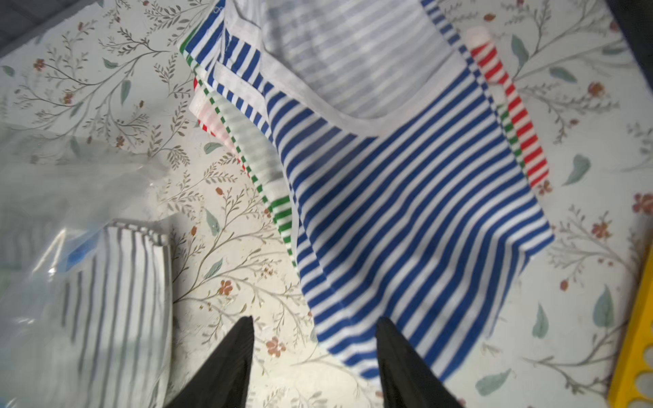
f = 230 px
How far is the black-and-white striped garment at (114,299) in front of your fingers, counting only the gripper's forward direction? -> It's 12.3 cm.
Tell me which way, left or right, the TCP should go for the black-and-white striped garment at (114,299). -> For the black-and-white striped garment at (114,299), it's left.
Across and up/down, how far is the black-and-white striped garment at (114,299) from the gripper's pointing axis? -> Go 23.4 cm to the left and 12.5 cm down.
